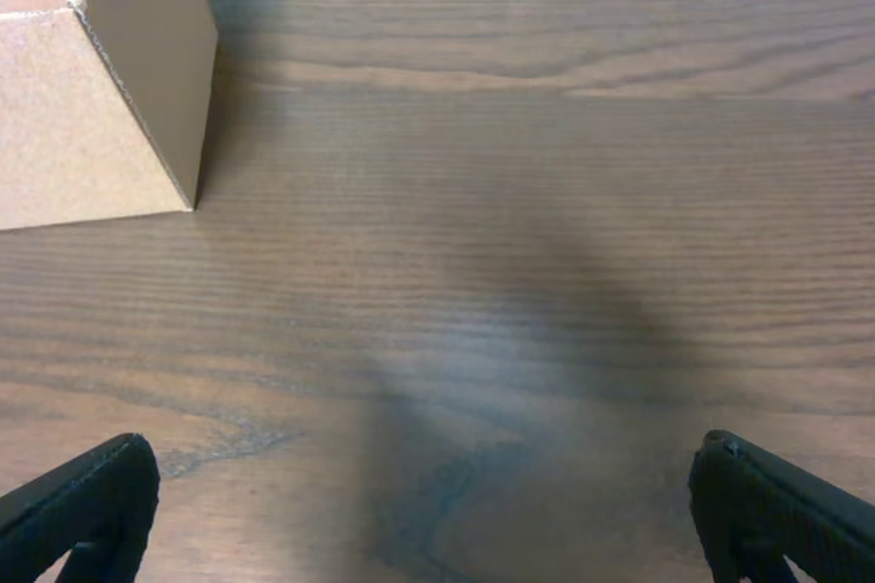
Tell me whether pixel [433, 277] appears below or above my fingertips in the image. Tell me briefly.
Pixel [433, 277] appears above the fingertips in the image.

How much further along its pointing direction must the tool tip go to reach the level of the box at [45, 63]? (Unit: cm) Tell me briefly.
Still 11.9 cm.

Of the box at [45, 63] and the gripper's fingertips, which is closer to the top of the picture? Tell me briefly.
The box at [45, 63] is closer to the top edge than the gripper's fingertips.

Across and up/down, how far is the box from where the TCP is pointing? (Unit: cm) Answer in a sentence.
I'd say 12.3 cm left and 5.9 cm up.

